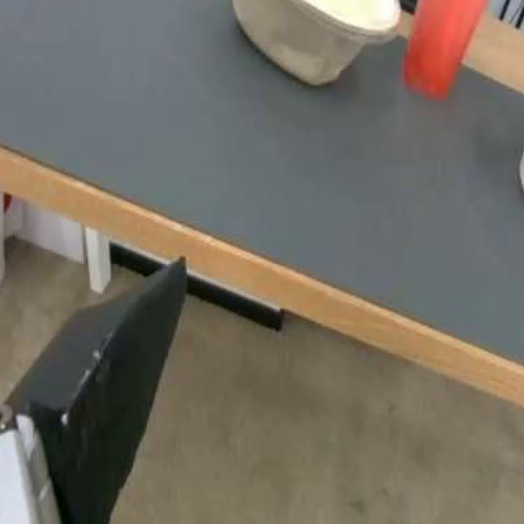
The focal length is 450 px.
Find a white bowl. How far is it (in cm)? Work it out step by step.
Pixel: (313, 41)
Edges: (237, 18), (399, 18)
Apparent size = 399 - 237 = 162 px
Actual size ≈ 14.0 cm
Depth = focal length × actual size / apparent size = 450 × 14.0 / 162 = 38.9 cm
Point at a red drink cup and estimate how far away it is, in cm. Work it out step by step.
Pixel: (440, 41)
Edges: (417, 4), (475, 26)
Apparent size = √((475 - 417)² + (26 - 4)²) = 62 px
Actual size ≈ 5.8 cm
Depth = focal length × actual size / apparent size = 450 × 5.8 / 62 = 42.1 cm
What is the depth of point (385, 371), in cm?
127.9
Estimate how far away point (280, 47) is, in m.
0.379
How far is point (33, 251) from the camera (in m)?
1.157
